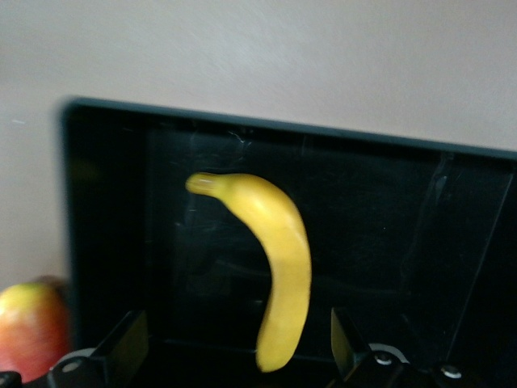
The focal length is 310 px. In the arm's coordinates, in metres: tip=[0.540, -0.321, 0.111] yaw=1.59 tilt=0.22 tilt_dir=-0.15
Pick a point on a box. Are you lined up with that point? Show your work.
Box: at (388, 210)
Going straight down, the gripper lands at: (253, 230)
Gap right in the picture ≈ 0.114 m
Gap up in the picture ≈ 0.017 m
Picture right, in the arm's axes = (cos(yaw), sin(yaw)) = (cos(1.59), sin(1.59)) = (-0.019, 1.000)
Picture up, in the arm's axes = (-sin(yaw), cos(yaw)) = (-1.000, -0.019)
Move = gap right × picture right + gap up × picture up = 0.114 × (-0.019, 1.000) + 0.017 × (-1.000, -0.019) = (-0.019, 0.114) m
Goal = tip + move = (0.540, -0.321) + (-0.019, 0.114) = (0.521, -0.207) m
Length of the move = √((-0.019)² + 0.114²) = 0.116 m
Lined up (within 0.02 m)? 0.116 ≥ 0.02, so no
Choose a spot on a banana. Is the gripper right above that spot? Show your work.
Banana: at (291, 267)
Going straight down, the gripper lands at: (253, 230)
Gap right in the picture ≈ 0.030 m
Gap up in the picture ≈ -0.013 m
Picture right, in the arm's axes = (cos(yaw), sin(yaw)) = (cos(1.59), sin(1.59)) = (-0.019, 1.000)
Picture up, in the arm's axes = (-sin(yaw), cos(yaw)) = (-1.000, -0.019)
Move = gap right × picture right + gap up × picture up = 0.030 × (-0.019, 1.000) + (-0.013) × (-1.000, -0.019) = (0.012, 0.030) m
Goal = tip + move = (0.540, -0.321) + (0.012, 0.030) = (0.552, -0.291) m
Length of the move = √(0.012² + 0.030²) = 0.032 m
Lined up (within 0.02 m)? 0.032 ≥ 0.02, so no
